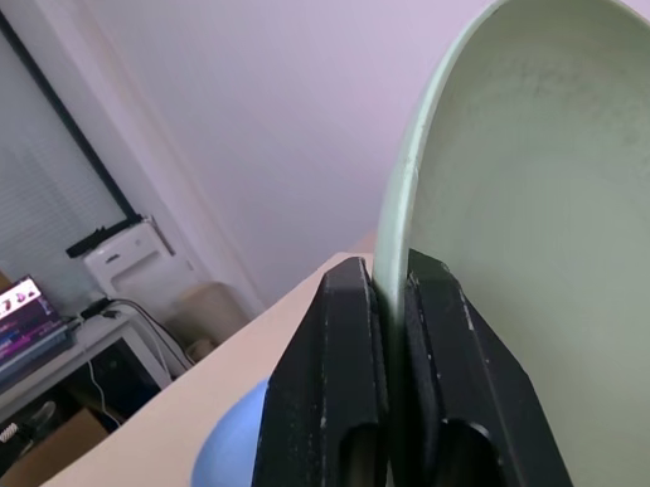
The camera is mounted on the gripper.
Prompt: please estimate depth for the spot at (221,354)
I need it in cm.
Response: 75.2

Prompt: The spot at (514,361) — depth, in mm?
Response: 66

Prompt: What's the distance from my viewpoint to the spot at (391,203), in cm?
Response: 8.4

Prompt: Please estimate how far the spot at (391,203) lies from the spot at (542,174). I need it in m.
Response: 0.085

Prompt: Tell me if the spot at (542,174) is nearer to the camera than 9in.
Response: yes

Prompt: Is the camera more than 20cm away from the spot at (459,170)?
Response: no

